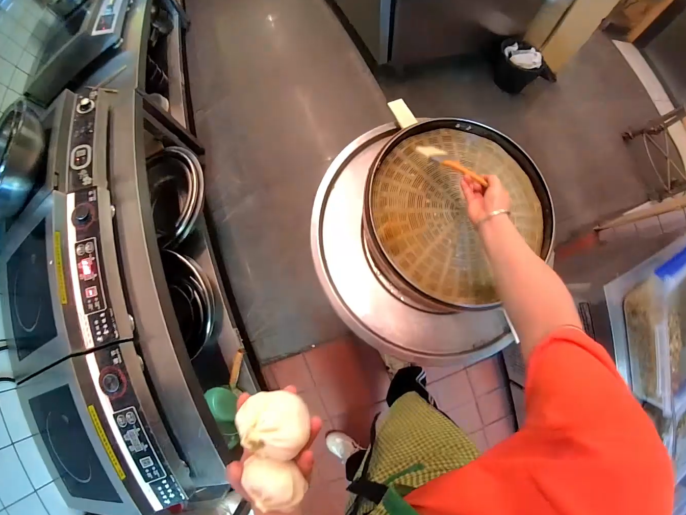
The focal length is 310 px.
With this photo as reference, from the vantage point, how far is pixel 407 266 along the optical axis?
0.610 metres

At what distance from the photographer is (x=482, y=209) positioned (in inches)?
18.15

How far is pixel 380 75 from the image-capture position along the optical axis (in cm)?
132.7

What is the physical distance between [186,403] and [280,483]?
20.71 inches

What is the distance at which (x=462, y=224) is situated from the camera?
0.620 meters

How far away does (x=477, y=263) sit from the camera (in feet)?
1.970

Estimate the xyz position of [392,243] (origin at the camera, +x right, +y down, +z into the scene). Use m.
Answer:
(0.098, -0.028, 0.617)

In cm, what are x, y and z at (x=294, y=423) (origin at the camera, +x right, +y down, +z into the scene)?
(-4.1, 13.3, 22.6)

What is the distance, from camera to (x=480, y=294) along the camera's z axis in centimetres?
58.5

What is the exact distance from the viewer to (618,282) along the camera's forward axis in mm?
383

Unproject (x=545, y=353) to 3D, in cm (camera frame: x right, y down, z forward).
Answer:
(19.7, 8.9, 24.7)

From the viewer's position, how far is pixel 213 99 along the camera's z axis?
1353 millimetres

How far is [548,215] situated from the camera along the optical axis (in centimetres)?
57.8

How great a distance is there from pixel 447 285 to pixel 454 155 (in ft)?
0.958

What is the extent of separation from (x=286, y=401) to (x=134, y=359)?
563mm
